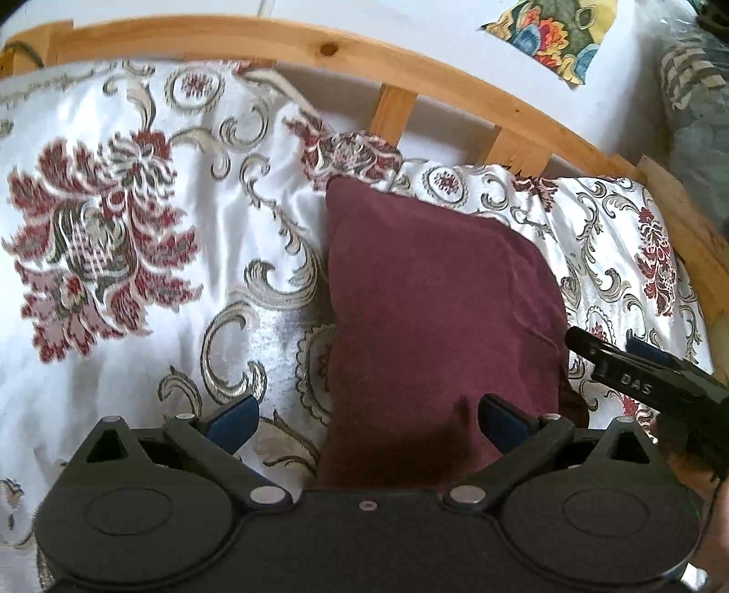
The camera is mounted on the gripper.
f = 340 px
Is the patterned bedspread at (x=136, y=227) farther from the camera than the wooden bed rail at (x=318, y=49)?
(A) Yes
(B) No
(B) No

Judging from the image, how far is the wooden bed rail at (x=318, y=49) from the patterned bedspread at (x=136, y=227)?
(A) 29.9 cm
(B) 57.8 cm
(A) 29.9 cm

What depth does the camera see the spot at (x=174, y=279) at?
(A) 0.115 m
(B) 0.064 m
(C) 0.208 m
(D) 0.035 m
(C) 0.208 m

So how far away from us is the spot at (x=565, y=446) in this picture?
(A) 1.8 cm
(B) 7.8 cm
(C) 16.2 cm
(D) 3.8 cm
(B) 7.8 cm

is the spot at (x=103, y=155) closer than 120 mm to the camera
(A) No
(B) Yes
(A) No

